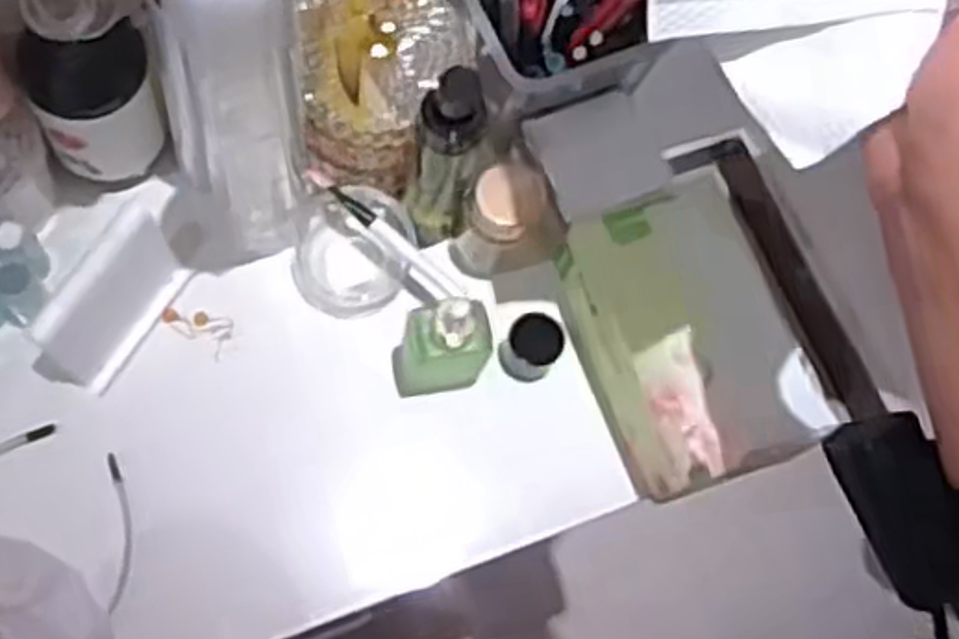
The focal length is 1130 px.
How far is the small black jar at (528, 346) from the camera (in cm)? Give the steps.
Opposite edges: (532, 310), (532, 382)
Physical size ≈ 4.4 cm
Apparent size = 382 - 310 = 72 px
Depth = focal length * physical size / apparent size = 1130 * 4.4 / 72 = 69.1 cm
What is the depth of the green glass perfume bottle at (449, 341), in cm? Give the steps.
Opposite edges: (392, 353), (493, 353)
Physical size ≈ 5.8 cm
Apparent size = 493 - 392 = 101 px
Depth = focal length * physical size / apparent size = 1130 * 5.8 / 101 = 64.9 cm
